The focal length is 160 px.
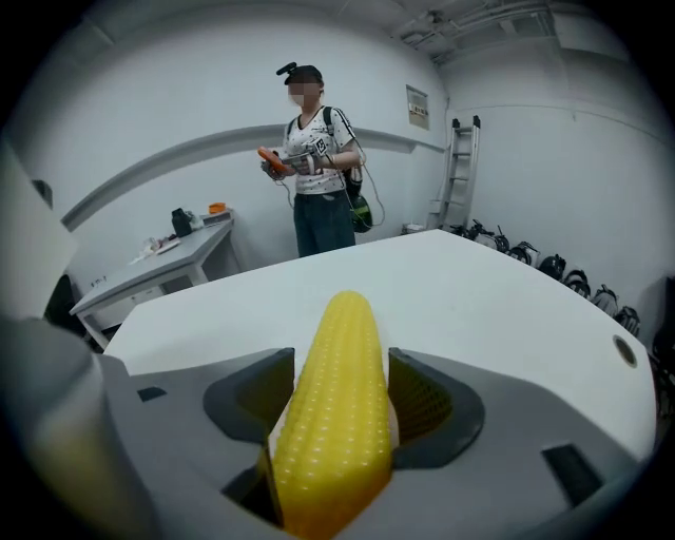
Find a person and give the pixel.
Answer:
[316, 170]

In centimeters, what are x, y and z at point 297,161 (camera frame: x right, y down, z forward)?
(-16.6, -44.1, 57.6)

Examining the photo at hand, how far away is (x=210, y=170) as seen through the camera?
1002mm

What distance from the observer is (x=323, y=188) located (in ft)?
2.651

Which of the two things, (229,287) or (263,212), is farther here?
(263,212)

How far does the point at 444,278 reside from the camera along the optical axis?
9.42 inches

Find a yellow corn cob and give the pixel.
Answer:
(334,406)

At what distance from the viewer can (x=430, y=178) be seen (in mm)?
1954

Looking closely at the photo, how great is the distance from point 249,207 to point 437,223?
2.593 m

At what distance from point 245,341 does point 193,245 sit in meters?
0.823

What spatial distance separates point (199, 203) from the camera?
107.2 cm

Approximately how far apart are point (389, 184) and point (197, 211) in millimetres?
2057

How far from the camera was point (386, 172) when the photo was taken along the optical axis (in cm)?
168.2

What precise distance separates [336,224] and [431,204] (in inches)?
79.92

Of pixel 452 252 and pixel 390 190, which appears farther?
pixel 390 190

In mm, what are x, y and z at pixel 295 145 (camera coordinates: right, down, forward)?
(-221, -645, 694)

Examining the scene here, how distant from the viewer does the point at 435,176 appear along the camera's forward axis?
1.964m

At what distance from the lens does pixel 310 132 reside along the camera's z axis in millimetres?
644

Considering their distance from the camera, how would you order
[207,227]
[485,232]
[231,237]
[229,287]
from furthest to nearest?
[485,232]
[231,237]
[207,227]
[229,287]
